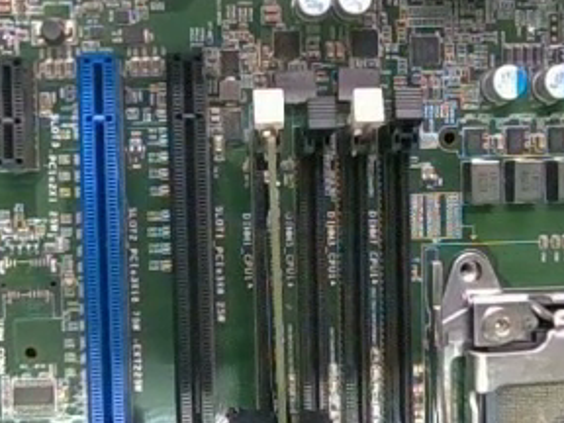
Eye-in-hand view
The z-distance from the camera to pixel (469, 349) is 7 inches.
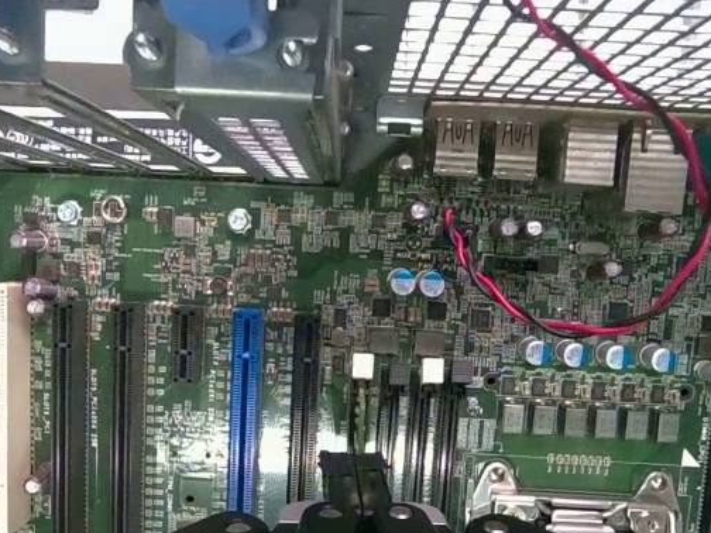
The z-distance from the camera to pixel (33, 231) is 7 inches.
